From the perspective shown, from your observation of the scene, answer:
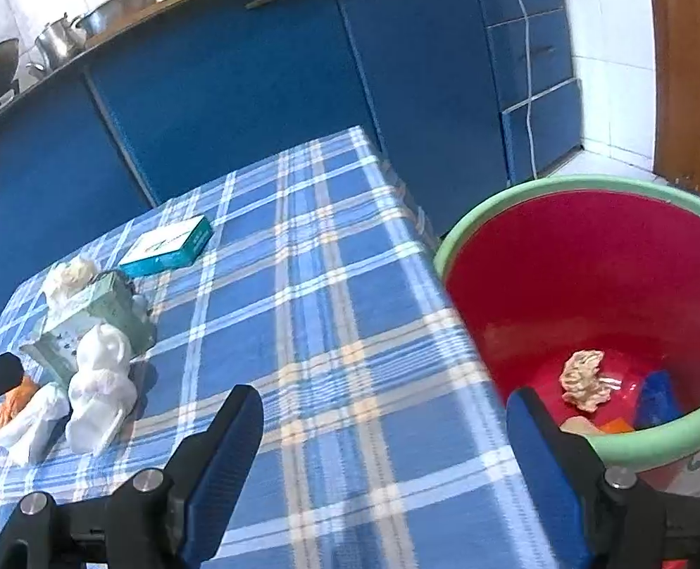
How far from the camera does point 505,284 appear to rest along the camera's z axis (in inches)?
14.02

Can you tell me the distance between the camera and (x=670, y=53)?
2.468 feet

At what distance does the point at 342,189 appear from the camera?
364mm

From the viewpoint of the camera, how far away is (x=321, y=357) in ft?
0.75

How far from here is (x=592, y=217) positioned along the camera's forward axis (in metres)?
0.32

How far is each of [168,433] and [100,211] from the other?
0.57 metres

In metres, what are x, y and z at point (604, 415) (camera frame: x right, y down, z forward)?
(0.267, 0.141, 0.386)

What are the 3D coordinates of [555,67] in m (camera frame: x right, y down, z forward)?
(0.598, -0.648, 1.058)

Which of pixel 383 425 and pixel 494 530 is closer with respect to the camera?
pixel 494 530

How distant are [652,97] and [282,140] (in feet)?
3.45

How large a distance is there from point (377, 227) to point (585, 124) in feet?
4.18

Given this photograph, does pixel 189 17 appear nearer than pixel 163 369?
No

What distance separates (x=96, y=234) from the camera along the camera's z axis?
2.154ft

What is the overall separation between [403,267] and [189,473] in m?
0.20

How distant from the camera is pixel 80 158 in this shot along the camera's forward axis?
1.929 feet

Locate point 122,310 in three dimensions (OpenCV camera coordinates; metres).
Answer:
(-0.156, 0.018, 0.267)

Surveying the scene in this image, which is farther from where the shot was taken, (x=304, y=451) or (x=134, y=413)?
(x=134, y=413)

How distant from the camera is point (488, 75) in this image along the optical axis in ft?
3.11

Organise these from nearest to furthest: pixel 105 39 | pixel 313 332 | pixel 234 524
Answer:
pixel 234 524 → pixel 313 332 → pixel 105 39

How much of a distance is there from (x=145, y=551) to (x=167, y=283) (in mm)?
317

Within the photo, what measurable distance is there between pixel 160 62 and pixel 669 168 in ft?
4.25

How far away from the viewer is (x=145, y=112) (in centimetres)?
61.4

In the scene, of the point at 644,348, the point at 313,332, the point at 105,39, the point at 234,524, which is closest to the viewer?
the point at 234,524
